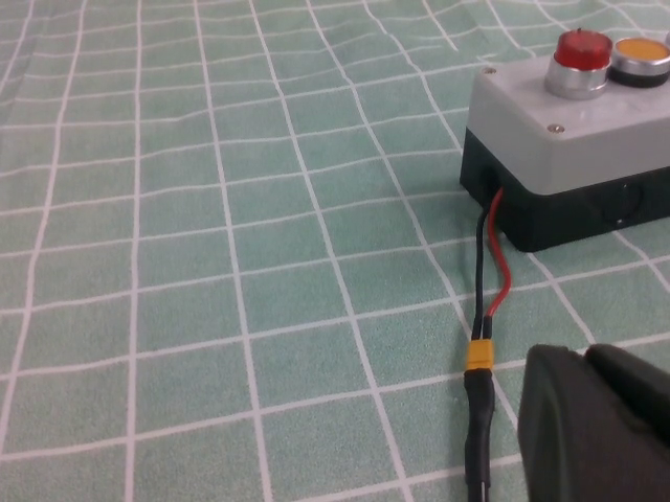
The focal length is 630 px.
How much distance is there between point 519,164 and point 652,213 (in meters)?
0.082

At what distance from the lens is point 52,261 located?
0.321m

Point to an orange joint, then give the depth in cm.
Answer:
(481, 357), 26.0 cm

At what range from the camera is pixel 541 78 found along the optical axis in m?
0.307

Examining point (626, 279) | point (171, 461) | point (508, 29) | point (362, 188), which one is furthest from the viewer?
point (508, 29)

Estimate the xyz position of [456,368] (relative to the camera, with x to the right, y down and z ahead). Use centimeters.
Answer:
(5.3, 4.6, 26.4)

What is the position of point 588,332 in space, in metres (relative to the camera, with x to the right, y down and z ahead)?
(0.112, 0.032, 0.276)

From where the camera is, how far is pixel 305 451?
0.781 ft

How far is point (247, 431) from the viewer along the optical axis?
0.246 metres

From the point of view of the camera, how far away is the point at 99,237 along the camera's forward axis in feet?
1.094

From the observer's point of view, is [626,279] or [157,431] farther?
[626,279]

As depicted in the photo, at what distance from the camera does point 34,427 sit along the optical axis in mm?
251

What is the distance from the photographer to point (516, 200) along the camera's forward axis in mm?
306

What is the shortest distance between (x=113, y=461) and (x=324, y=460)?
0.258 feet

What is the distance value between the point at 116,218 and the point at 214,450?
6.22 inches

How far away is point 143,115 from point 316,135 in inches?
4.67

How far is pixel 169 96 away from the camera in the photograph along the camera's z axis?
17.30 inches

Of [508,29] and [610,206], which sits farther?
[508,29]
